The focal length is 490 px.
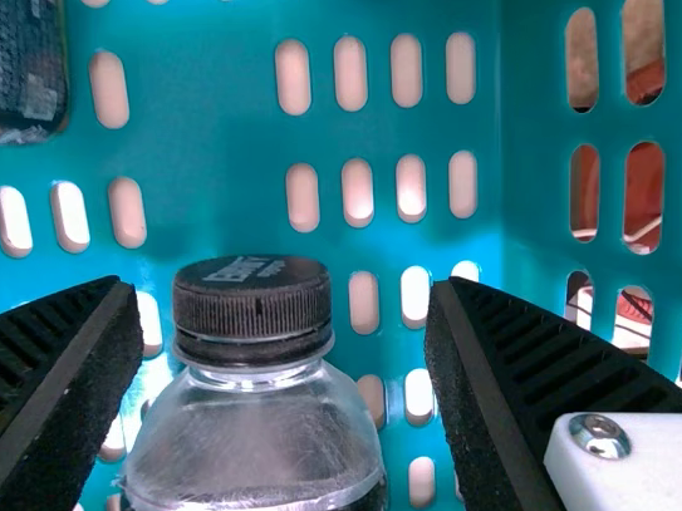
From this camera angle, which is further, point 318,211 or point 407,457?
point 407,457

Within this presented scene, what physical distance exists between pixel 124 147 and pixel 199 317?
0.071 metres

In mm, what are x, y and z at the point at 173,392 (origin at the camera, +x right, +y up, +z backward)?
(-42, -35, -123)

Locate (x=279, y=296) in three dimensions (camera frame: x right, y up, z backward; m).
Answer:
(-0.014, -0.009, -0.108)

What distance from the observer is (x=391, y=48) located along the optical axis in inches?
6.05

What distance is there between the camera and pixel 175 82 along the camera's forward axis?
14.7 cm

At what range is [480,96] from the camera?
0.526ft

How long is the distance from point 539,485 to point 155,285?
5.06 inches

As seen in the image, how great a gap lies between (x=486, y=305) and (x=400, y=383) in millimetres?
76

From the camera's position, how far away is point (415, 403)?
180mm

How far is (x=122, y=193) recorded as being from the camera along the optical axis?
0.496 feet

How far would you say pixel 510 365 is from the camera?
90 millimetres

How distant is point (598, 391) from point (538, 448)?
19mm

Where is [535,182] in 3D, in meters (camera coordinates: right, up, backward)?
(0.059, 0.022, -0.151)

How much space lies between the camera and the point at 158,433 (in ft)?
0.376

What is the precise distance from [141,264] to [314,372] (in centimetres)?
7.2

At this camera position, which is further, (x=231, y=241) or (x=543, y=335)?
(x=231, y=241)

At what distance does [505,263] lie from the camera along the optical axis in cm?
17.1

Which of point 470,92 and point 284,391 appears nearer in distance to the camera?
point 284,391

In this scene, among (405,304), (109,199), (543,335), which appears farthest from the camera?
(405,304)

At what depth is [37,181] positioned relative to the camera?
0.147 m

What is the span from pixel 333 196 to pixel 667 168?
90 mm

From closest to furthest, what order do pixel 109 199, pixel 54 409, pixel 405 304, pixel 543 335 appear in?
pixel 54 409 → pixel 543 335 → pixel 109 199 → pixel 405 304
